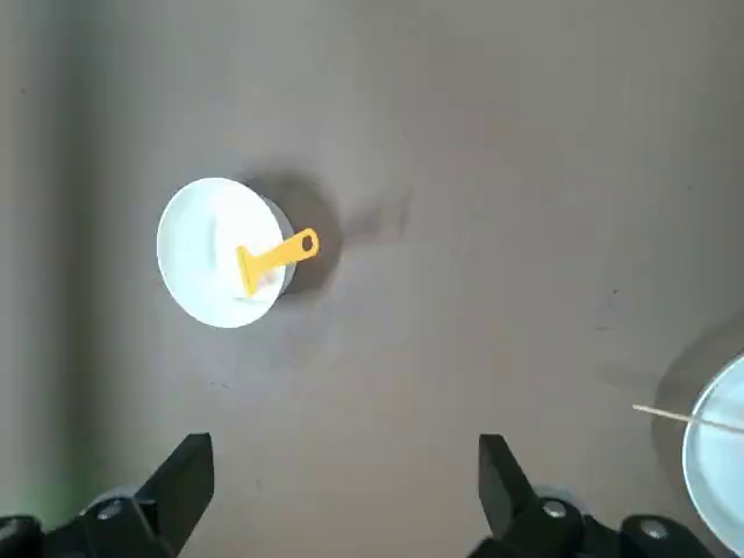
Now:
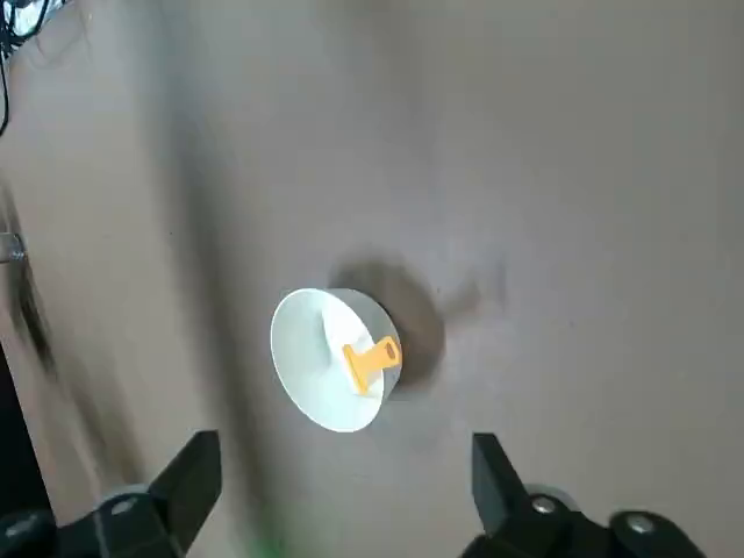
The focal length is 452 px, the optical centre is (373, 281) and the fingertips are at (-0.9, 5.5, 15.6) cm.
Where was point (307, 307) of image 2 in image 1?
[209, 199]
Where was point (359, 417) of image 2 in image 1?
[240, 317]
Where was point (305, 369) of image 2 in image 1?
[188, 264]
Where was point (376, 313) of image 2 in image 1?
[282, 218]
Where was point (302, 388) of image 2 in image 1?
[183, 282]
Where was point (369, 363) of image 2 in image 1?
[268, 262]
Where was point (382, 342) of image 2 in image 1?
[298, 236]
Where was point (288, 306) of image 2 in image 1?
[190, 193]
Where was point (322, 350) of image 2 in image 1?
[209, 250]
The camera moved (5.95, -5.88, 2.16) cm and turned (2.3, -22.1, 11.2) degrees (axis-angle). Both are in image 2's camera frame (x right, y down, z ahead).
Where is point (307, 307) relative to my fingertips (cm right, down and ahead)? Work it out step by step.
Same point in image 1: (209, 199)
Lens distortion: small
Without the rotation = (209, 199) rotated by (-2.3, 22.1, -11.2) degrees = (379, 237)
Shift in x = 379 − 307 = 72 px
Pixels from centre = 379 − 373 = 6 px
Depth = (focal length × move right − pixels from centre × move ahead) ÷ shift = (452 × 5.95 − 6 × 2.16) ÷ 72 = (2689.4 − 12.96) ÷ 72 = 2676.44 ÷ 72 = 37.2 cm
Right of the camera = (x − centre x) × depth ÷ focal length = (307 − 373) × 37.2 ÷ 452 = -5.4 cm
Down from the camera = (y − centre y) × depth ÷ focal length = (307 − 281) × 37.2 ÷ 452 = 2.1 cm
Offset = (right, down, depth) − fingertips = (-5.4, 2.1, 37.2) − (-0.9, 5.5, 15.6) = (-4.5, -3.4, 21.6) cm
If I closed now, would that point be between the fingertips? no
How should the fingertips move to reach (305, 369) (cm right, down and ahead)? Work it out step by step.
Same point in image 1: (188, 264)
Lens distortion: small
Without the rotation = (188, 264) rotated by (-2.3, 22.1, -11.2) degrees = (373, 300)
Shift in y = 300 − 369 = -69 px
Pixels from centre = 300 − 281 = 19 px
Depth = (focal length × move down − pixels from centre × move ahead) ÷ shift = (452 × (-5.88) − 19 × 2.16) ÷ (-69) = (-2657.76 − 41.04) ÷ (-69) = -2698.8 ÷ (-69) = 39.1 cm
Right of the camera = (x − centre x) × depth ÷ focal length = (305 − 373) × 39.1 ÷ 452 = -5.9 cm
Down from the camera = (y − centre y) × depth ÷ focal length = (369 − 281) × 39.1 ÷ 452 = 7.6 cm
Offset = (right, down, depth) − fingertips = (-5.9, 7.6, 39.1) − (-0.9, 5.5, 15.6) = (-5.0, 2.1, 23.5) cm
If I closed now, would that point be between the fingertips? no
